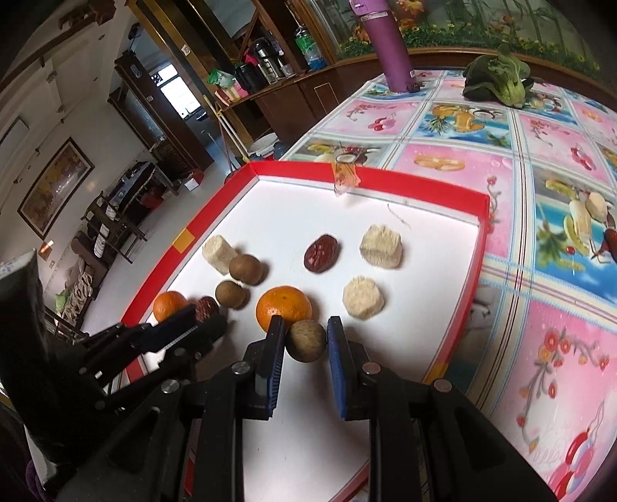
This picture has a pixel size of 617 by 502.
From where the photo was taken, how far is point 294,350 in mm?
114

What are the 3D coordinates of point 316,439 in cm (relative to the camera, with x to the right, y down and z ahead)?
(0.6, 9.6, 10.2)

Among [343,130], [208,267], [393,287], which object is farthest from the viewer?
[343,130]

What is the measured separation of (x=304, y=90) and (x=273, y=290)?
1393 millimetres

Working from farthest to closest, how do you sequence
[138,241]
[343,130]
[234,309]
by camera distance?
[138,241], [343,130], [234,309]

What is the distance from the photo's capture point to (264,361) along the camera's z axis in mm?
84

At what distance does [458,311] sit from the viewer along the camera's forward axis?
10.4 cm

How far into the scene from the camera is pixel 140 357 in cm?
18.7

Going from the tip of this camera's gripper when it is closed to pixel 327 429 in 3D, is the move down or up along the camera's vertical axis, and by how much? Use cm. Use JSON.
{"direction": "down", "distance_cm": 5.3}

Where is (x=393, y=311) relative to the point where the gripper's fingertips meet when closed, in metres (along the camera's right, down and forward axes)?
(0.050, -0.007, 0.000)

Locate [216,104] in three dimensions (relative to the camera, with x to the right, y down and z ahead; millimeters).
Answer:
(-735, -1280, 1542)

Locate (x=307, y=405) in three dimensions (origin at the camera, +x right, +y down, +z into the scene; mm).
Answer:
(1, 80, 116)

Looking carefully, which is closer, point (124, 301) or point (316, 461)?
point (316, 461)

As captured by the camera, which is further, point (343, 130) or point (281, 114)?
point (281, 114)

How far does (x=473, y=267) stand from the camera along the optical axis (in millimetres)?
111

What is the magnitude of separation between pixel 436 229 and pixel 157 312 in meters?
0.228

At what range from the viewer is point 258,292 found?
0.578 ft

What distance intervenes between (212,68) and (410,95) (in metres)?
1.845

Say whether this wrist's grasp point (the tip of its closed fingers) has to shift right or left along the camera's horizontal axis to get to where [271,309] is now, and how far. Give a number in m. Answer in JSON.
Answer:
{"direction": "left", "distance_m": 0.020}

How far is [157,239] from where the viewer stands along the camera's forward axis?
2445mm

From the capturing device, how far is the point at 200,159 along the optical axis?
10.048ft

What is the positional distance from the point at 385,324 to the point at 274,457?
0.103 m

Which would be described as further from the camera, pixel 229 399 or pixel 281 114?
pixel 281 114

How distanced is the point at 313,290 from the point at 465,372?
0.109m

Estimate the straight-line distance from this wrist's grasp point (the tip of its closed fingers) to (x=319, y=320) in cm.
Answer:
1.7

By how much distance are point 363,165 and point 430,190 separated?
10.7 cm

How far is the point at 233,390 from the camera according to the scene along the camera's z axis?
6.7cm
